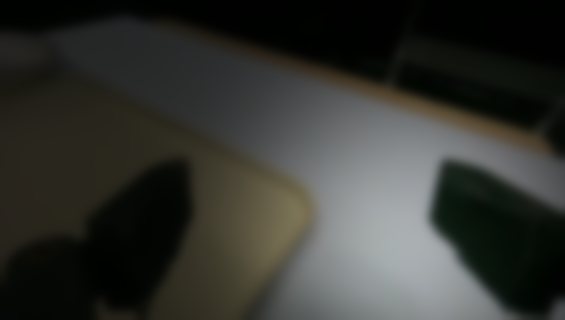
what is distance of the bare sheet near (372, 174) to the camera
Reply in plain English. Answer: 11.7in from the camera.
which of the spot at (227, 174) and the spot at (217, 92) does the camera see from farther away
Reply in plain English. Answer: The spot at (217, 92) is further away.
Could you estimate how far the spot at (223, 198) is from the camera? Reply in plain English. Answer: About 10.0in from the camera.
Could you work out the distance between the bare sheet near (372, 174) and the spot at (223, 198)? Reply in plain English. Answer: Roughly 6.0in.
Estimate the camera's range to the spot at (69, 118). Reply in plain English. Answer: Close to 12.7in.
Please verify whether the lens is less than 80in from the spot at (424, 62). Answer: Yep.
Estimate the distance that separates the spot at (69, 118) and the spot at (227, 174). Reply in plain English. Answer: About 7.9in.
